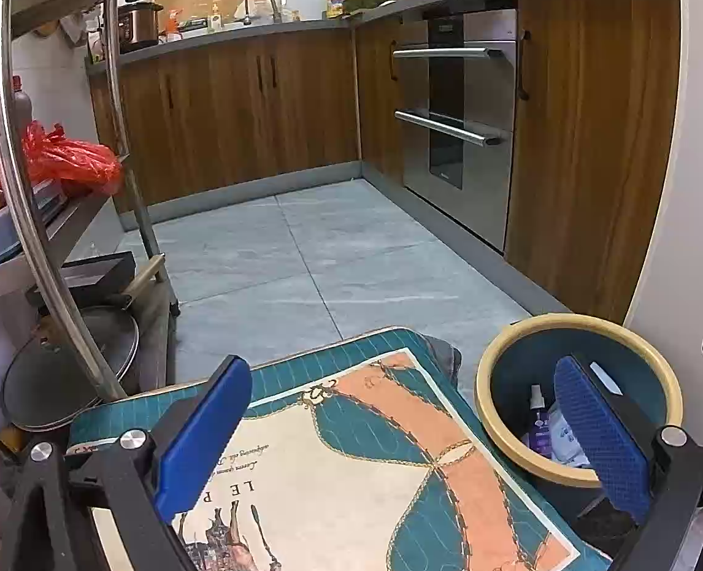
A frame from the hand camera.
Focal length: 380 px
What's the distance from my viewpoint to the spot at (682, 193) (m)? Tell me briefly.
=> 0.31 meters from the camera.
From the camera's point of view, is the spot at (416, 237) more than 3.1 meters away?
=> nope
Where along the depth axis is the spot at (267, 152), counting from the camera (m)? Tell me briefly.
=> That's 1.61 meters.
Is the spot at (202, 48) more in the foreground than the spot at (76, 264)?
=> nope
The spot at (188, 338) or the spot at (381, 199): which one is farther away from the camera? Tell me briefly.
=> The spot at (381, 199), it's more distant.
